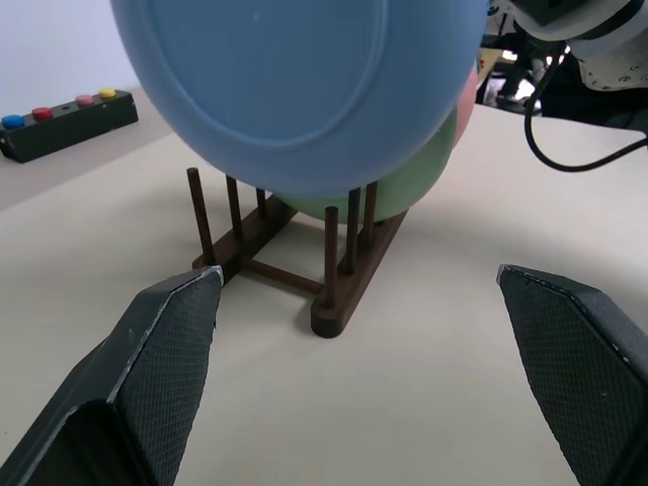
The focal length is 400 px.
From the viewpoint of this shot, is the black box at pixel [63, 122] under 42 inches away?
yes

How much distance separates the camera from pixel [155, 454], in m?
roughly 0.063 meters

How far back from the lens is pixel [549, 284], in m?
roughly 0.081 meters

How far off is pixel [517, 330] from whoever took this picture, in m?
roughly 0.094 meters

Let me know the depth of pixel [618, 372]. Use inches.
roughly 2.4 inches

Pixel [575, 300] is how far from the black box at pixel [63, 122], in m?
roughly 0.581 meters

